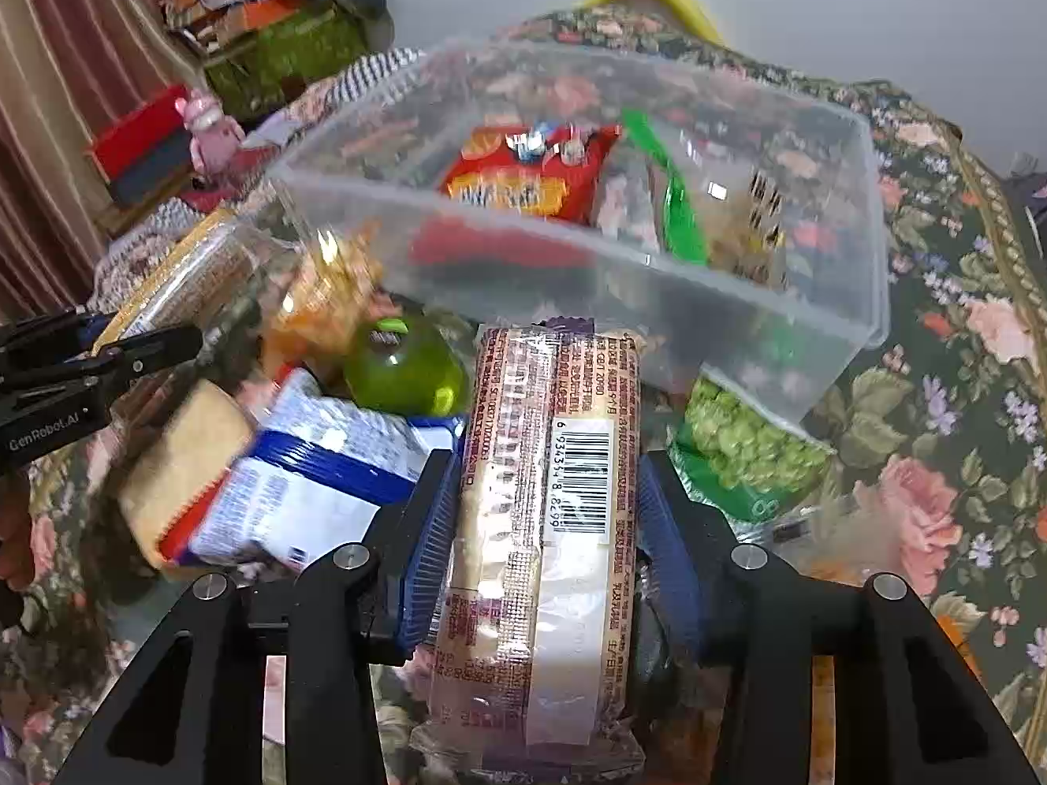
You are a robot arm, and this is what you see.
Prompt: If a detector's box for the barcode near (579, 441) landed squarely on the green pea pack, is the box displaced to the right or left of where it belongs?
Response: Right

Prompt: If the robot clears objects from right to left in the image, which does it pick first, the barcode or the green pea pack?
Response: The green pea pack

